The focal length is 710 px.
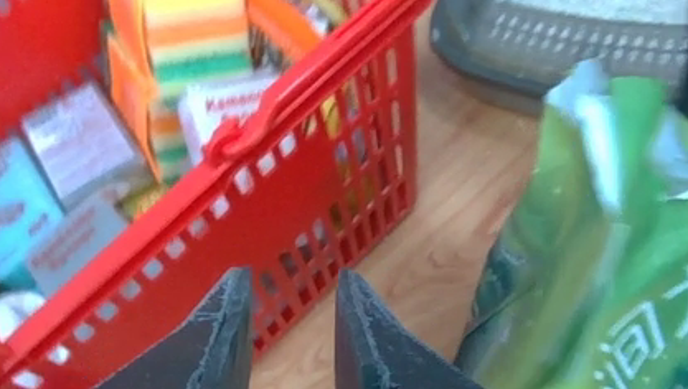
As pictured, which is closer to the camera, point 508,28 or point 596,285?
point 596,285

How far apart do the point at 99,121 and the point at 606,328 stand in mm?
409

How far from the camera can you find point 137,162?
1.707 ft

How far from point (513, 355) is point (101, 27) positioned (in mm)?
429

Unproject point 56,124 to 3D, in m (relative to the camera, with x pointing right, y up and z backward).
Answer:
(-0.228, 0.056, -0.552)

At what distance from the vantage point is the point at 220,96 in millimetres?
437

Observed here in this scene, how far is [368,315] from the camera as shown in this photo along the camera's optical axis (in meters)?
0.12

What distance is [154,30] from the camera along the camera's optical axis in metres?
0.47

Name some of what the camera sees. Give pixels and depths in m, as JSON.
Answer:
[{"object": "box", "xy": [485, 30], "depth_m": 0.550}]

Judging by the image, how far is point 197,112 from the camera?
1.407 ft

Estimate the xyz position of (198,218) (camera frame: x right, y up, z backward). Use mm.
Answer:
(-76, -12, -368)

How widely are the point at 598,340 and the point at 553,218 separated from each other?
0.187 feet

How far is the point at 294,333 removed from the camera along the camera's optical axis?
21.15 inches

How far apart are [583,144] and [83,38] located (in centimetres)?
44.7

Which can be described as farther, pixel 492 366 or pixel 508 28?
pixel 508 28

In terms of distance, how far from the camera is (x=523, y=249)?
1.141 feet

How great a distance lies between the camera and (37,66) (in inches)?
22.00

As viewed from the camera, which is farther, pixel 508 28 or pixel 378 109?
pixel 508 28
